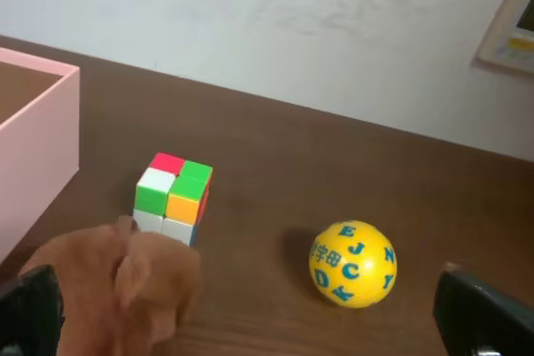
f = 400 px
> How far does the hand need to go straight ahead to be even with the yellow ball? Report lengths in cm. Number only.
15.1
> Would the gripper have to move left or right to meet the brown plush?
left
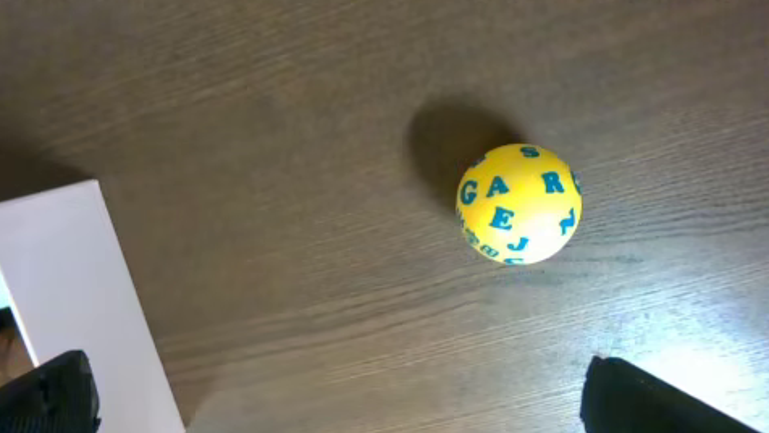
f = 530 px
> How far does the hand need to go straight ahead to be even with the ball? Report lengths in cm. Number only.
16.2
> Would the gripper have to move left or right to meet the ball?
right
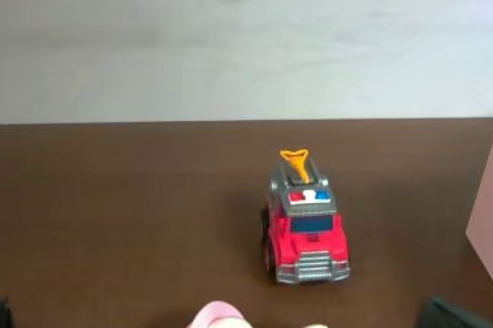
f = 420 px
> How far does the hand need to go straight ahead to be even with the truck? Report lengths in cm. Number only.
20.1
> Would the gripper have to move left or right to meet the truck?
right
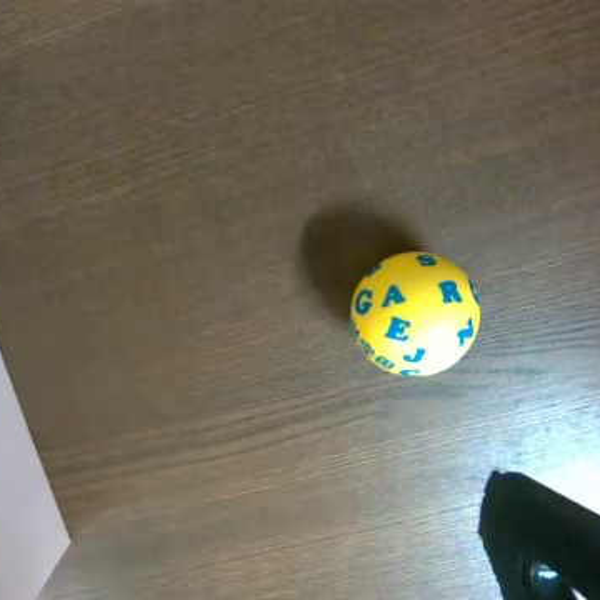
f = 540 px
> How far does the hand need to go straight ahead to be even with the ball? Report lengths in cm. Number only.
16.3
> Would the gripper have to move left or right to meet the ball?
right
